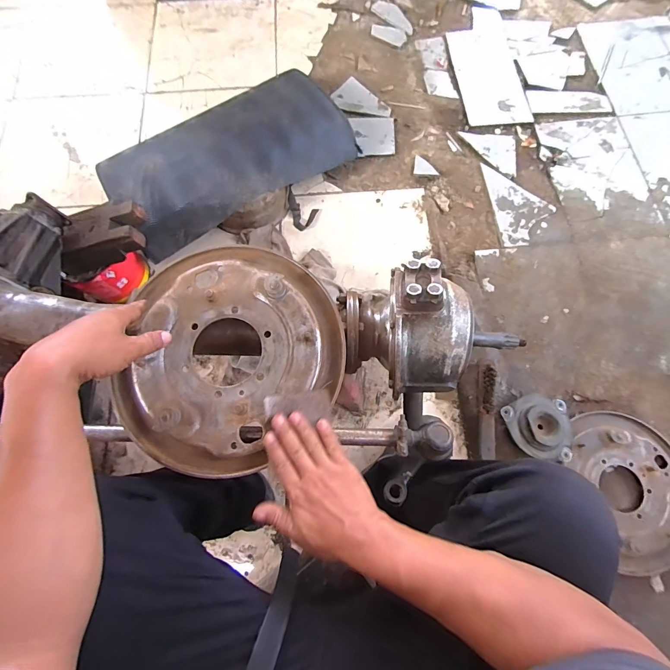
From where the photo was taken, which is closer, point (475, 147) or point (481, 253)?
point (481, 253)

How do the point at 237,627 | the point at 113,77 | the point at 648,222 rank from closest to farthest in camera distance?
the point at 237,627 < the point at 648,222 < the point at 113,77

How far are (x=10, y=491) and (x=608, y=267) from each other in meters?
1.150

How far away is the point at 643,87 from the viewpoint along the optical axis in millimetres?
1029

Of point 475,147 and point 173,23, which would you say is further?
point 173,23

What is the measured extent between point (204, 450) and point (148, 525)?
98mm

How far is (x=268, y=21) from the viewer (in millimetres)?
1127

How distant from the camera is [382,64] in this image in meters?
1.081

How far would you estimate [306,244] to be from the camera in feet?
2.974

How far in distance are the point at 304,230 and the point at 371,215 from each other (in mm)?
185

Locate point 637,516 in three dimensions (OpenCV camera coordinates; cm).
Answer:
(60.1, 36.1, 68.7)

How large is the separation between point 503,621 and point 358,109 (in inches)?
46.01

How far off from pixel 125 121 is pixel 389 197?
812 mm

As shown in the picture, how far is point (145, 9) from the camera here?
1150 millimetres

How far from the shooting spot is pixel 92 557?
0.276m

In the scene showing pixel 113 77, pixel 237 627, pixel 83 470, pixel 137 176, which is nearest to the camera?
pixel 83 470

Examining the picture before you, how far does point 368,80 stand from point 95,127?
825 millimetres

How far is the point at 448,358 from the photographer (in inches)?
17.91

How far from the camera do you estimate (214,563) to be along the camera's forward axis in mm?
381

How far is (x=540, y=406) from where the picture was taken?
728 millimetres

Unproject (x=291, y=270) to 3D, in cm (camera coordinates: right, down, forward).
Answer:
(-6.1, -9.0, 48.5)

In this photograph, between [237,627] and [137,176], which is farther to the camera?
[137,176]

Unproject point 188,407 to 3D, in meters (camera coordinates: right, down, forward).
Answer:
(-0.184, 0.091, 0.434)
